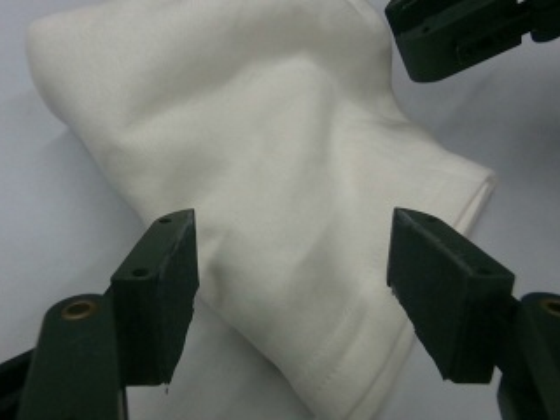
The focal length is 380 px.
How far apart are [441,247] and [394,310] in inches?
1.42

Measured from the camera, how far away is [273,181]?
118 mm

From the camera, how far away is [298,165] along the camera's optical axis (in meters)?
0.125

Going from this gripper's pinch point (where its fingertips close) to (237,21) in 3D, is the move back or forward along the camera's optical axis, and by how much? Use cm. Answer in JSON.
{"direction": "forward", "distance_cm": 2.1}

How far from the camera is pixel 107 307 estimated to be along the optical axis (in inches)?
2.47

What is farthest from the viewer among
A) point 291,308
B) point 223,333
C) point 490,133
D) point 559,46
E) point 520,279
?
point 559,46

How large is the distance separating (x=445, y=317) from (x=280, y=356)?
0.149 ft

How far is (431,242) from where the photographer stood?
0.080 meters

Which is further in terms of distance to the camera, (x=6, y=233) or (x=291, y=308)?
(x=6, y=233)

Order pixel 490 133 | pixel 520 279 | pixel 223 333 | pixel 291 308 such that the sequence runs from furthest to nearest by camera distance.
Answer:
pixel 490 133 → pixel 520 279 → pixel 223 333 → pixel 291 308

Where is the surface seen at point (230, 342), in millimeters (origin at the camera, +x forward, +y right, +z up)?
(135, -18, -47)

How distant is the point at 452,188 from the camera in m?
0.150

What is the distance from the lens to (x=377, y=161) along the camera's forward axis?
0.481 ft

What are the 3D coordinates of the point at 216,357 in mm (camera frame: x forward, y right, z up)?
(132, -23, -52)

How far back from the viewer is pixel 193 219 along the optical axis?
9.2 centimetres

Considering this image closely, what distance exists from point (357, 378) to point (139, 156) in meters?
0.084

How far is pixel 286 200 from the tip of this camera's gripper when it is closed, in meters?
0.010

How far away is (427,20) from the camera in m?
0.153

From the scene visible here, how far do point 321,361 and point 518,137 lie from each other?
18.0 cm

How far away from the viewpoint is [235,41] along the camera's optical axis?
5.28 inches

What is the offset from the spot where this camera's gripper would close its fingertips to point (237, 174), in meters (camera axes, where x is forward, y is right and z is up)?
(0.004, -0.019, 0.018)

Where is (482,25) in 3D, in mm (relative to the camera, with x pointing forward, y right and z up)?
(142, 74, 68)

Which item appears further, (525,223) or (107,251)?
(525,223)

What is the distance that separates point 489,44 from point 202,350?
0.154 m

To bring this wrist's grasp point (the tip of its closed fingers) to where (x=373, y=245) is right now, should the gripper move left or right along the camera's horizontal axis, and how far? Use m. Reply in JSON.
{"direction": "right", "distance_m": 0.024}

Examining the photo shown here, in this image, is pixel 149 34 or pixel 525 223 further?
pixel 525 223
